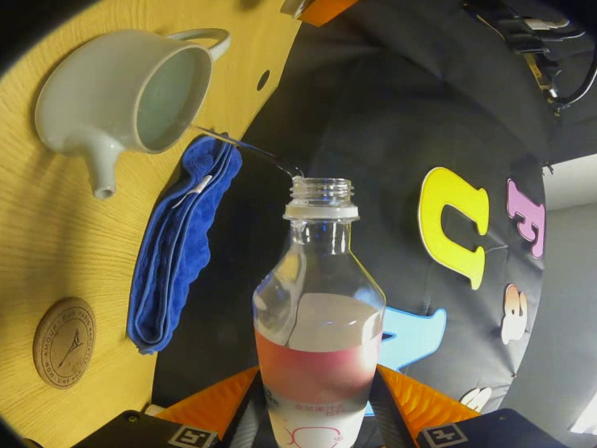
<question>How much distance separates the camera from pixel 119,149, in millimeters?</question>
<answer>Around 80 millimeters.</answer>
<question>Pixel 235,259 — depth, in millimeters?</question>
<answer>The camera is 488 millimeters from pixel 235,259.</answer>
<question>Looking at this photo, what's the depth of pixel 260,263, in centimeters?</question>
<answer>Estimated at 49.7 centimeters.</answer>
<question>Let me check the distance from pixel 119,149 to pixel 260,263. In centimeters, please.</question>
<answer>Close to 43.5 centimeters.</answer>
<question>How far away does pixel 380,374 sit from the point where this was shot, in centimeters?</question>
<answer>The depth is 10.7 centimeters.</answer>
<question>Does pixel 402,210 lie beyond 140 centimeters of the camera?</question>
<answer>nope</answer>
